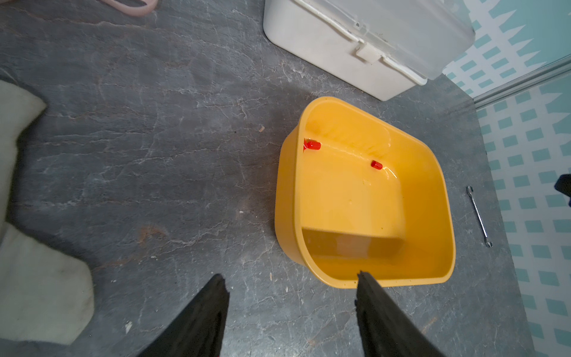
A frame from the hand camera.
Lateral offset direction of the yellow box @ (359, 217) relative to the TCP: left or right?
right
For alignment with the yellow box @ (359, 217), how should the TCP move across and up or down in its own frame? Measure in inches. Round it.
4 inches to the right; 3 inches down
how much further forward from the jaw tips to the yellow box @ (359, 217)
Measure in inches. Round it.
6 inches
